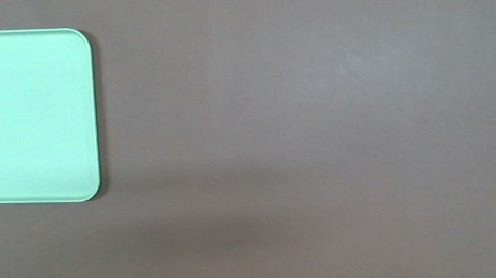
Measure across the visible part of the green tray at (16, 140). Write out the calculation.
Physical span ≈ 26.6 cm
Edge pixels: (14, 31), (17, 202)
Span in the image = sqrt((17 - 14)^2 + (202 - 31)^2) = 171 px
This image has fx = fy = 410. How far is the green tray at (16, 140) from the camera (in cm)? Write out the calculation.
Distance from the camera = focal length * physical span / span in the image = 410 * 26.6 / 171 = 63.8 cm
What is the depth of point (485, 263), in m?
0.63
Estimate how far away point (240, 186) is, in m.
0.64
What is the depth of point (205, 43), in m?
0.61
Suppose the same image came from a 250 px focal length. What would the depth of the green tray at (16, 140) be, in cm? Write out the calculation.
Distance from the camera = focal length * physical span / span in the image = 250 * 26.6 / 171 = 38.9 cm
